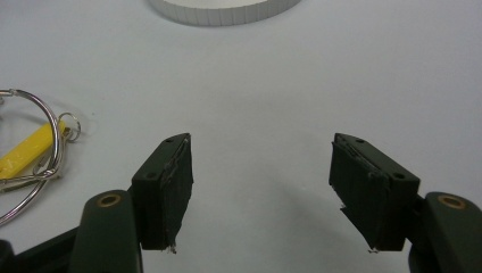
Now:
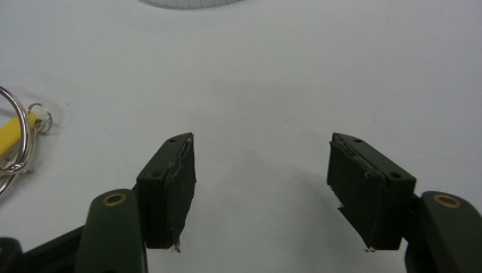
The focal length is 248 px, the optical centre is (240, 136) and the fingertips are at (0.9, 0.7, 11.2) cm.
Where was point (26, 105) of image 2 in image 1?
[57, 114]
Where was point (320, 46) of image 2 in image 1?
[328, 60]
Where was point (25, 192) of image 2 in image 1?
[55, 198]
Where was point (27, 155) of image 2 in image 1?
[58, 161]
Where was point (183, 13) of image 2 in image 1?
[203, 30]
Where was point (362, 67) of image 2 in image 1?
[368, 81]
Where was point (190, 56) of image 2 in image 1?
[208, 70]
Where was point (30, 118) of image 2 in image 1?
[60, 126]
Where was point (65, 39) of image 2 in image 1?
[91, 51]
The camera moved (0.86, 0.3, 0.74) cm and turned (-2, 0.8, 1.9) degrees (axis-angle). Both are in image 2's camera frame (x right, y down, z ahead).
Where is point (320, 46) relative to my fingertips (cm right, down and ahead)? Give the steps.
Match in image 1: (328, 60)
Lens distortion: small
Without the rotation = (328, 60) rotated by (2, -0.8, -1.9) degrees = (322, 48)
Disparity in x = 322 − 320 = 2 px, too small to triangulate
Estimated depth ≈ 16.5 cm
Right of the camera = (x − centre x) × depth ÷ focal length = (320 − 240) × 16.5 ÷ 248 = 5.3 cm
Down from the camera = (y − centre y) × depth ÷ focal length = (46 − 136) × 16.5 ÷ 248 = -6.0 cm
From the fingertips = (right, down, depth) − fingertips = (5.3, -6.0, 16.5) − (0.9, 0.7, 11.2) = (4.4, -6.7, 5.3) cm
Would closing now pinch that exact spot? no
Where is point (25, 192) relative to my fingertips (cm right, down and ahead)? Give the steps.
Match in image 1: (55, 198)
Lens distortion: small
Without the rotation = (55, 198) rotated by (2, -0.8, -1.9) degrees = (53, 196)
Disparity in x = 53 − 25 = 28 px
Pixels from centre = 53 − 240 = -187 px
Depth = (focal length × move right − pixels from centre × move ahead) ÷ disparity = (248 × 0.86 − (-187) × 0.74) ÷ 28 = (213.28 − (-138.38)) ÷ 28 = 351.66 ÷ 28 = 12.6 cm
Right of the camera ≈ -11.1 cm
Down from the camera ≈ 2.9 cm
From the fingertips = (right, down, depth) − fingertips = (-11.1, 2.9, 12.6) − (0.9, 0.7, 11.2) = (-12.0, 2.2, 1.4) cm
Would closing now pinch that exact spot? no
